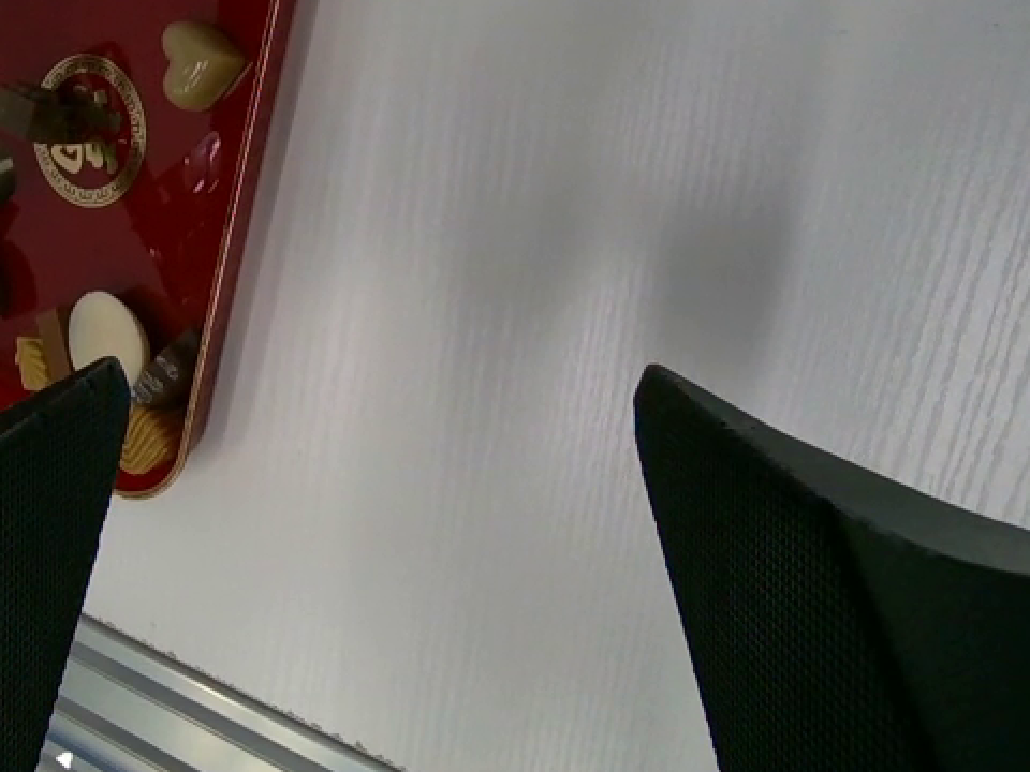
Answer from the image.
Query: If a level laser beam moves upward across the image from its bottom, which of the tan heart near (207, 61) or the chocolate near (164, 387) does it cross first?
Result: The chocolate
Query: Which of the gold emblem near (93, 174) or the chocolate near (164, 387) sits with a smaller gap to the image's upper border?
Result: The gold emblem
